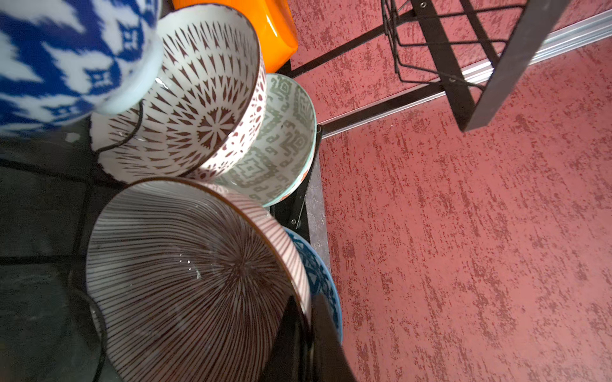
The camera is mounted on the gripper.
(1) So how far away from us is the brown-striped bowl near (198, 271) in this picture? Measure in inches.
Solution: 5.2 in
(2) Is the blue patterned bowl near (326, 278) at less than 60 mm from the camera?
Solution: no
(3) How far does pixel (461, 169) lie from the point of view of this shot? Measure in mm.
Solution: 483 mm
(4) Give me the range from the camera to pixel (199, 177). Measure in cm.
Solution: 10.7 cm
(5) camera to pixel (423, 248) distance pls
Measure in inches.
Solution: 18.6 in
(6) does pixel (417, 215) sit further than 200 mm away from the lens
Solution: yes
